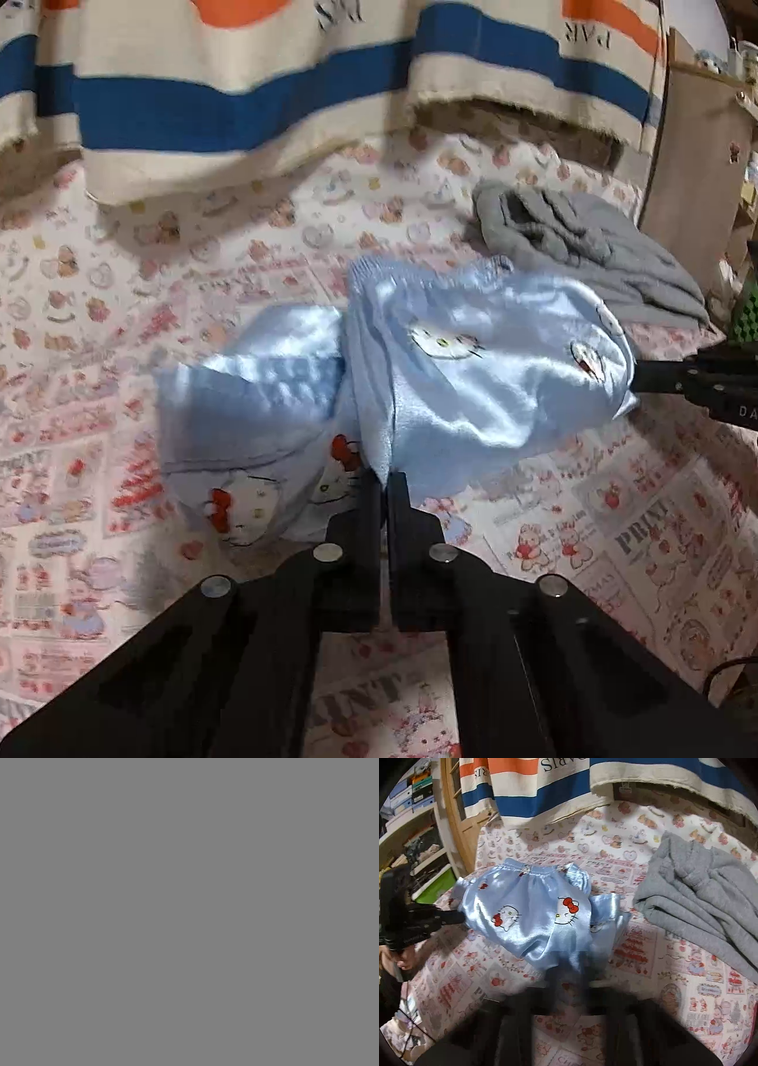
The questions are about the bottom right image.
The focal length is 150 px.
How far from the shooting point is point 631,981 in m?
0.123

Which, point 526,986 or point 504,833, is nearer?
point 526,986

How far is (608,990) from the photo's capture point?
0.072 metres

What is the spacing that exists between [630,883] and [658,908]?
9.3 centimetres

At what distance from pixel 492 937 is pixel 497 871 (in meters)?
0.100

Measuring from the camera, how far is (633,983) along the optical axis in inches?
4.76

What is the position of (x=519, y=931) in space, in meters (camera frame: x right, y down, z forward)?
(-0.045, 0.013, 0.126)

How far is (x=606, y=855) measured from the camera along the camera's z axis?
35.4 centimetres

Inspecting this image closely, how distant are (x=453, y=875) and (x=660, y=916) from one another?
4.694 ft

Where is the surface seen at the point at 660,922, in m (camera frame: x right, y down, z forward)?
(0.118, 0.006, 0.161)

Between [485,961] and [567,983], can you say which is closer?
[567,983]

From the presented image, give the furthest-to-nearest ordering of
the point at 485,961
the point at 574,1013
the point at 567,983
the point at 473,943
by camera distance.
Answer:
the point at 473,943
the point at 485,961
the point at 567,983
the point at 574,1013

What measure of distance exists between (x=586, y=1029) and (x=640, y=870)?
30.4 centimetres

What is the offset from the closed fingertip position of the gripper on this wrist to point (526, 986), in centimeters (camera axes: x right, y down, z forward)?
(-4.4, 3.3, 0.2)

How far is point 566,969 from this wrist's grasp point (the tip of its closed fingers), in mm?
13

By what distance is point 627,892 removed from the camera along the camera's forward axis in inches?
8.81

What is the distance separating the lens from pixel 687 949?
0.436 ft

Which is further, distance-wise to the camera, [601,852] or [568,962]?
[601,852]

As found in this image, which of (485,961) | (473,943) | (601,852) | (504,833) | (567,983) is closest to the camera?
(567,983)

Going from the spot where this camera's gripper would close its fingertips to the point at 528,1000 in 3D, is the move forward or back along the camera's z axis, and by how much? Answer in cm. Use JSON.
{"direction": "back", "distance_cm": 6.5}

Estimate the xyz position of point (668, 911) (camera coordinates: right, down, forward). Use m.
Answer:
(0.123, -0.008, 0.150)

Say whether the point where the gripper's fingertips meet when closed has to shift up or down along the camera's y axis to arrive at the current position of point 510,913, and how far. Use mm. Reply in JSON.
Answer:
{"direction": "up", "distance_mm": 40}

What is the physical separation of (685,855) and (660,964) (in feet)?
0.602

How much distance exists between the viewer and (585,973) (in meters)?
0.127

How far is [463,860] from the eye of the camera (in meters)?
1.028

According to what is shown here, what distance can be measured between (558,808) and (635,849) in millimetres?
212

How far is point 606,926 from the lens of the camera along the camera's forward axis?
131 millimetres
